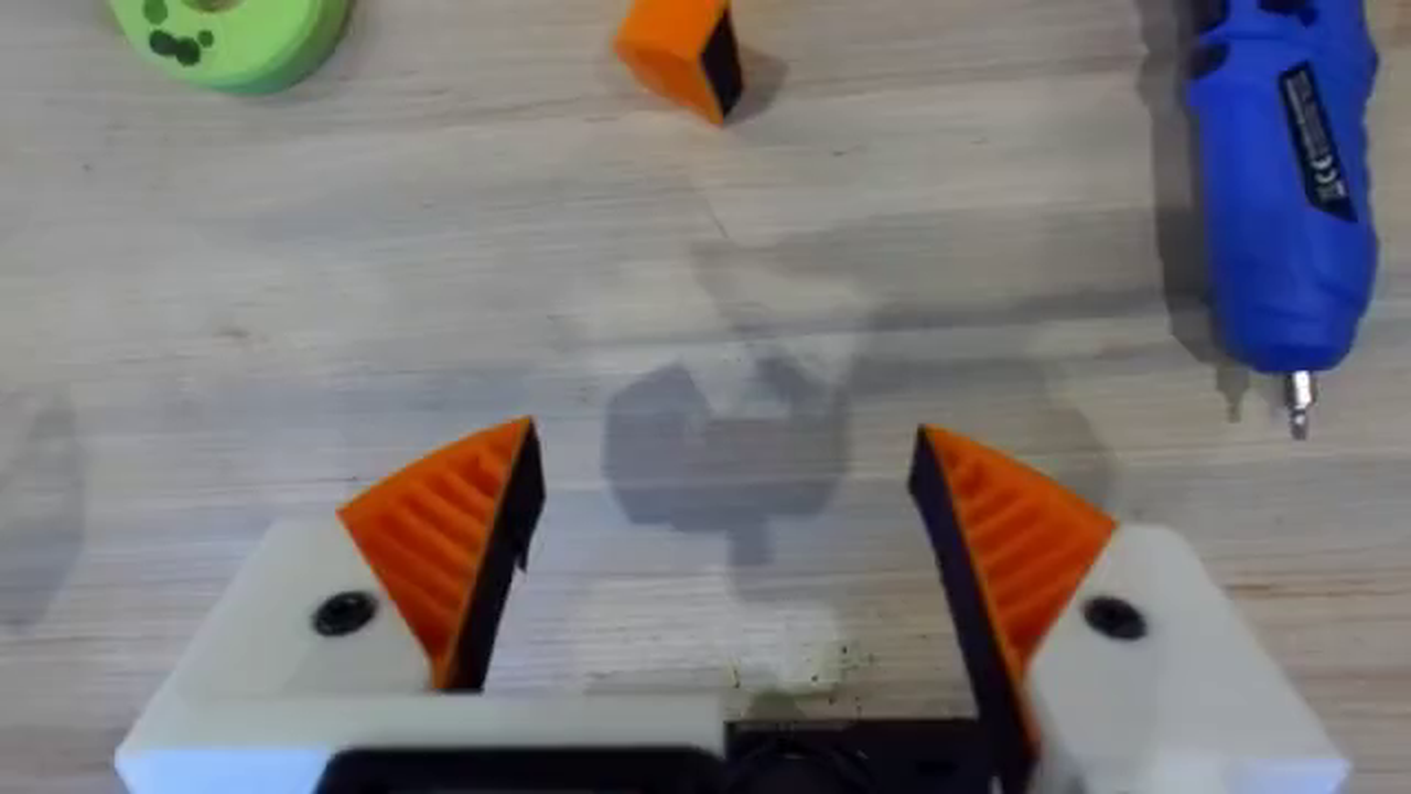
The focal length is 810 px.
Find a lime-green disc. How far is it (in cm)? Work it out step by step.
Position in the image: (232, 45)
Endpoints: (135, 47), (334, 47)
Apparent size = 334 - 135 = 199 px
True size: about 7.1 cm
Distance = focal length * true size / apparent size = 810 * 7.1 / 199 = 28.9 cm
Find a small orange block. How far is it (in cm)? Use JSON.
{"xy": [677, 47], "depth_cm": 22.1}
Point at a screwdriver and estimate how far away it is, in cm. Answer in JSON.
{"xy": [1286, 54], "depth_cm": 24.6}
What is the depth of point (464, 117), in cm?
31.2
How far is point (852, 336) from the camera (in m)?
0.31
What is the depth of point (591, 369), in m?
0.32
